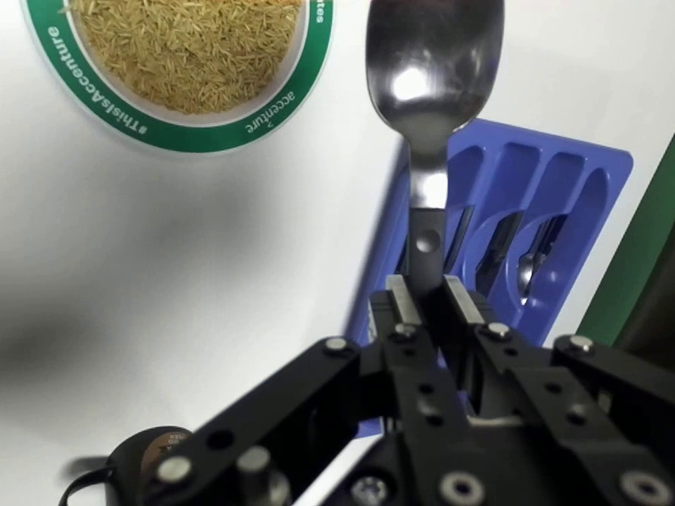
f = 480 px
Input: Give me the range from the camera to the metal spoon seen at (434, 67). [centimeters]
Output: The camera is 15.2 cm from the metal spoon seen at (434, 67).
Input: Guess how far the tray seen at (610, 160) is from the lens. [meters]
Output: Depth: 0.487 m.
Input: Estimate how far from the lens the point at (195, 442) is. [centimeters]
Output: I'd estimate 8.8 cm.
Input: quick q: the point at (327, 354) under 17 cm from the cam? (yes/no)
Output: yes
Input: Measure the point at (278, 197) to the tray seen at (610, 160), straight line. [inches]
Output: Estimated: 13.4 in.
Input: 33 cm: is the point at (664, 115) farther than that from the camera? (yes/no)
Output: yes
